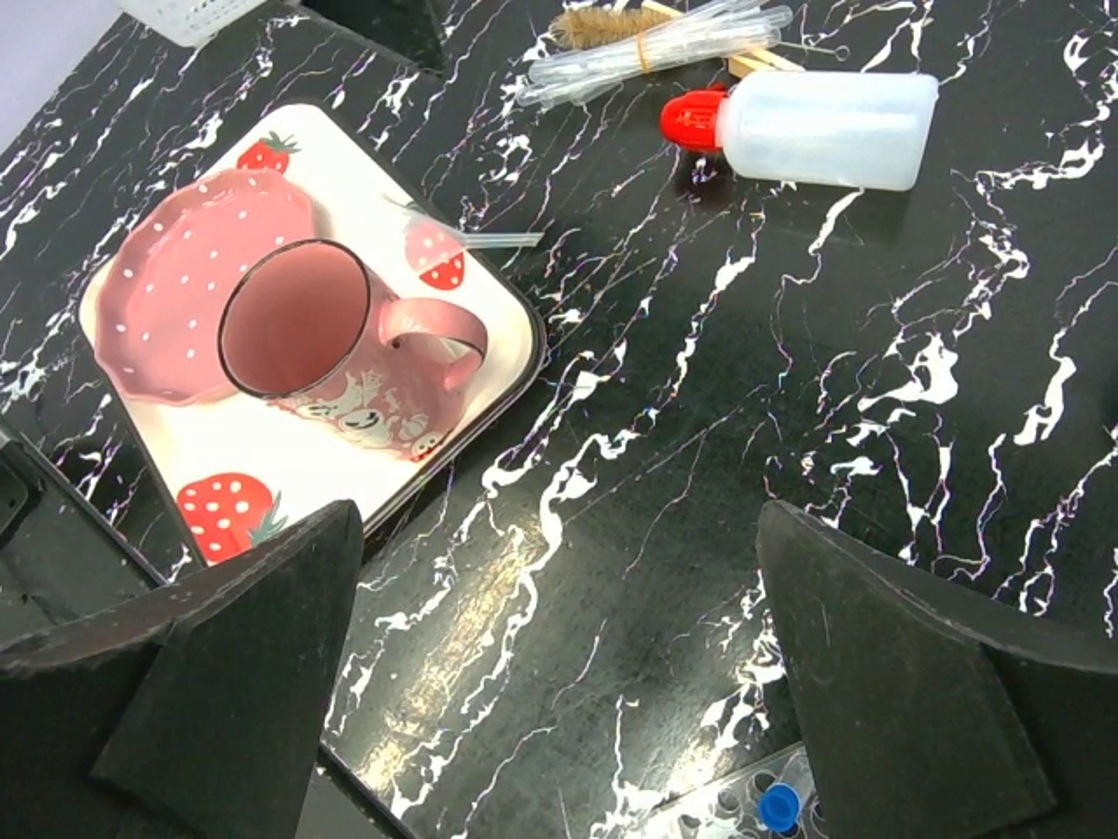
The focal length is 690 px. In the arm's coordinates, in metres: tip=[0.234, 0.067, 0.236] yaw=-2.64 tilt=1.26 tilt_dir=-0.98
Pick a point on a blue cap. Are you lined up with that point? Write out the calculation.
Blue cap: at (778, 808)
Spot straight below the gripper: (678, 620)
Gap right in the picture ≈ 0.040 m
Gap up in the picture ≈ -0.074 m
Picture right, in the arm's axes = (cos(yaw), sin(yaw)) = (cos(-2.64), sin(-2.64)) = (-0.877, -0.481)
Picture up, in the arm's axes = (-sin(yaw), cos(yaw)) = (0.481, -0.877)
Move = gap right · picture right + gap up · picture up = 0.040 · (-0.877, -0.481) + (-0.074) · (0.481, -0.877) = (-0.071, 0.046) m
Target = tip + move = (0.234, 0.067) + (-0.071, 0.046) = (0.163, 0.113) m
Length of the move = √((-0.071)² + 0.046²) = 0.085 m
Lined up (within 0.02 m)? 0.085 ≥ 0.02, so no
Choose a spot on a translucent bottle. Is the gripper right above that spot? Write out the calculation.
Translucent bottle: at (844, 130)
Spot straight below the gripper: (678, 620)
Gap right in the picture ≈ 0.111 m
Gap up in the picture ≈ 0.244 m
Picture right, in the arm's axes = (cos(yaw), sin(yaw)) = (cos(-2.64), sin(-2.64)) = (-0.877, -0.481)
Picture up, in the arm's axes = (-sin(yaw), cos(yaw)) = (0.481, -0.877)
Move = gap right · picture right + gap up · picture up = 0.111 · (-0.877, -0.481) + 0.244 · (0.481, -0.877) = (0.020, -0.267) m
Target = tip + move = (0.234, 0.067) + (0.020, -0.267) = (0.254, -0.200) m
Length of the move = √(0.020² + (-0.267)²) = 0.268 m
Lined up (within 0.02 m)? 0.268 ≥ 0.02, so no
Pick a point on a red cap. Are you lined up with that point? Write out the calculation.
Red cap: at (689, 121)
Spot straight below the gripper: (678, 620)
Gap right in the picture ≈ 0.030 m
Gap up in the picture ≈ 0.281 m
Picture right, in the arm's axes = (cos(yaw), sin(yaw)) = (cos(-2.64), sin(-2.64)) = (-0.877, -0.481)
Picture up, in the arm's axes = (-sin(yaw), cos(yaw)) = (0.481, -0.877)
Move = gap right · picture right + gap up · picture up = 0.030 · (-0.877, -0.481) + 0.281 · (0.481, -0.877) = (0.109, -0.261) m
Target = tip + move = (0.234, 0.067) + (0.109, -0.261) = (0.343, -0.194) m
Length of the move = √(0.109² + (-0.261)²) = 0.283 m
Lined up (within 0.02 m)? 0.283 ≥ 0.02, so no
